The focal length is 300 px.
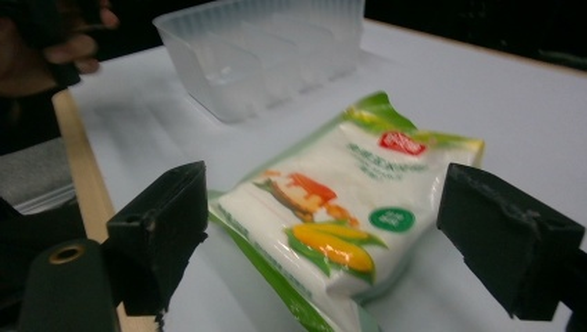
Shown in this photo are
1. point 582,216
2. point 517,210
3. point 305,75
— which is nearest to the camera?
point 517,210

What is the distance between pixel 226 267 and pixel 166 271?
0.15 m

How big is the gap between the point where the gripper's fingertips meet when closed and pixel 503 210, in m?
0.06

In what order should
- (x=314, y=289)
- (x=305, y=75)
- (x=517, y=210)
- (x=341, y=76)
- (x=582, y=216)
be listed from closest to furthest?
(x=517, y=210) < (x=314, y=289) < (x=582, y=216) < (x=305, y=75) < (x=341, y=76)

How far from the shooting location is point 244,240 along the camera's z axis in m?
0.18

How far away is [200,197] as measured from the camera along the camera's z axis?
0.275 ft

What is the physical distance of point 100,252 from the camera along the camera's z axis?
0.06 m

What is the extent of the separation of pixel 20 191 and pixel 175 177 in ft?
5.15

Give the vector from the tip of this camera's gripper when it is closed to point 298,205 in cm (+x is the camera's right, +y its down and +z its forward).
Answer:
(-0.5, 1.8, 7.6)

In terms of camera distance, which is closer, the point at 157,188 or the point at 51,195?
the point at 157,188

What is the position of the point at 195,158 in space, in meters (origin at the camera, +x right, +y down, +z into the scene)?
(-0.096, -0.007, 0.297)

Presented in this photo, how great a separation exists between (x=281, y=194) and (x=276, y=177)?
19 mm

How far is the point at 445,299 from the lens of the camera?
0.18m

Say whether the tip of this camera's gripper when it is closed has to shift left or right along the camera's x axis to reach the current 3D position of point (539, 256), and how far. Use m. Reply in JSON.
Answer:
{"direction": "right", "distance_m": 0.041}

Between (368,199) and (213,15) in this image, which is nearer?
(368,199)

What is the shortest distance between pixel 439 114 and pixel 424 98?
0.03 m

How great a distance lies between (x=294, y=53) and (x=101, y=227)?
10.17 inches

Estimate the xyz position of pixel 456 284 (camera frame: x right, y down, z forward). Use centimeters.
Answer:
(10.1, 7.4, 18.5)

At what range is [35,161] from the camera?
1.35 meters

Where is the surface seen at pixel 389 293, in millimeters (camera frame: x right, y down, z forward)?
(59, 79, 184)

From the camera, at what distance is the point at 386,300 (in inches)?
7.12

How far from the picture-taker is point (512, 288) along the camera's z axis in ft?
0.22

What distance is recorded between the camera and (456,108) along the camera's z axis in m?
0.33

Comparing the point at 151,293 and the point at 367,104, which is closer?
the point at 151,293

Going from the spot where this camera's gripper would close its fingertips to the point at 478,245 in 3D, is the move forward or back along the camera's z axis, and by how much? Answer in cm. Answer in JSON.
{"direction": "back", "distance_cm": 3.6}

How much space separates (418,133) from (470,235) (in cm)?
18.2

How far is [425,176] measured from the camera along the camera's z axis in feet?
0.66
